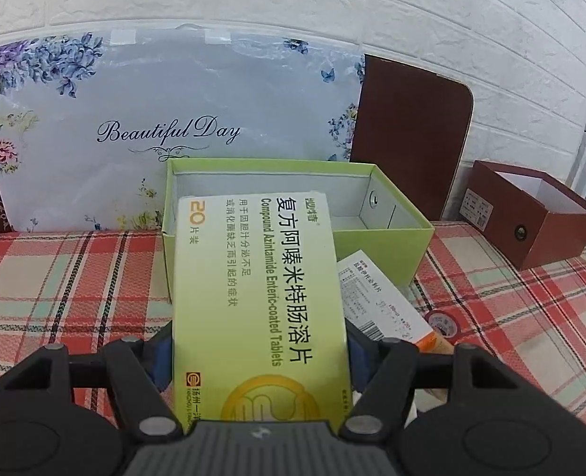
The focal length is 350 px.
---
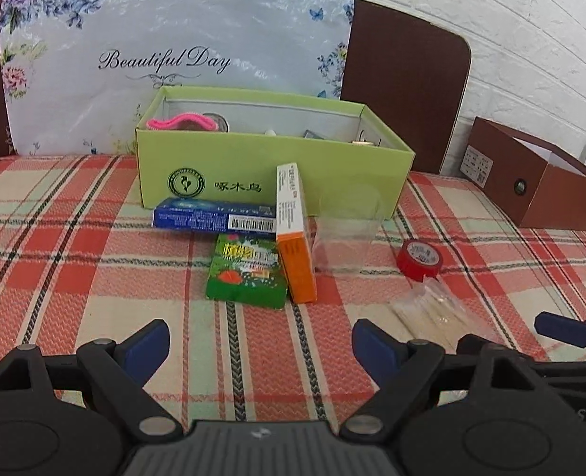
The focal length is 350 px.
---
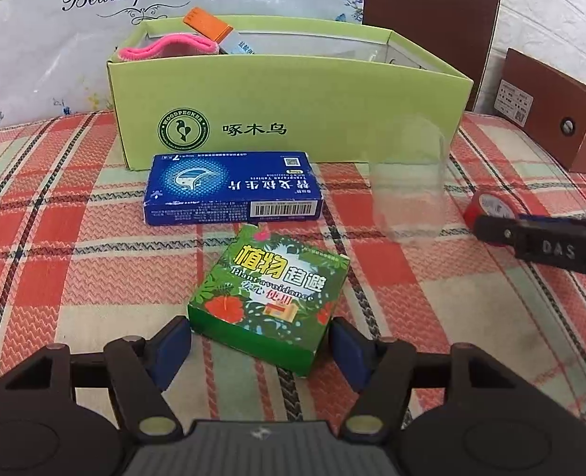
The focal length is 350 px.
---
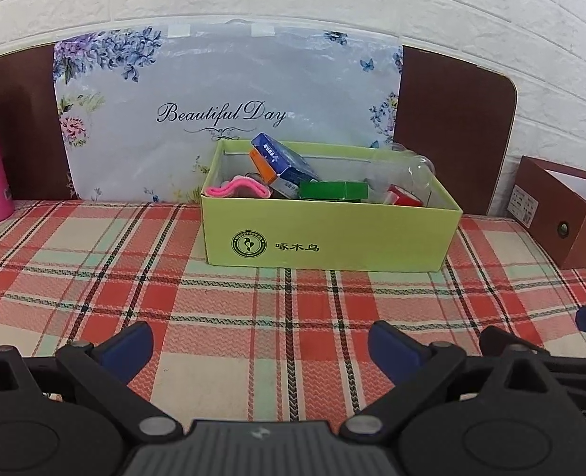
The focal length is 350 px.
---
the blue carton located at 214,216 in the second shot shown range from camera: 11.2 inches
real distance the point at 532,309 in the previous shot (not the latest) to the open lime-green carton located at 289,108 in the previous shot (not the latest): 8.6 inches
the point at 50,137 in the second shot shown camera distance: 15.6 inches
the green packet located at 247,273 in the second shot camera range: 10.2 inches
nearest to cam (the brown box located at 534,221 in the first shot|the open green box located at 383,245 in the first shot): The open green box
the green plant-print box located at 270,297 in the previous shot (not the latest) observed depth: 5.8 inches
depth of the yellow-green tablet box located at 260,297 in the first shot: 4.8 inches
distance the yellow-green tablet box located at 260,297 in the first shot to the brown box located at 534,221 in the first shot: 19.5 inches
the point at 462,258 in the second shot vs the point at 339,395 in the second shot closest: The point at 339,395 in the second shot
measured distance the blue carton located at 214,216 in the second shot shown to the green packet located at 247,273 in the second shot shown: 2.4 inches
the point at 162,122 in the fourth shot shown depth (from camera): 16.9 inches
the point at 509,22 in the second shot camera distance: 17.1 inches
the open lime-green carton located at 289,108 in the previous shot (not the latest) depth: 9.1 inches
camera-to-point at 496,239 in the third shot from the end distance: 16.2 inches
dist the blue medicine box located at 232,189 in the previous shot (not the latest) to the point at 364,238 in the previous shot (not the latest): 3.4 inches
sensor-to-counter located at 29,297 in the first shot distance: 11.3 inches
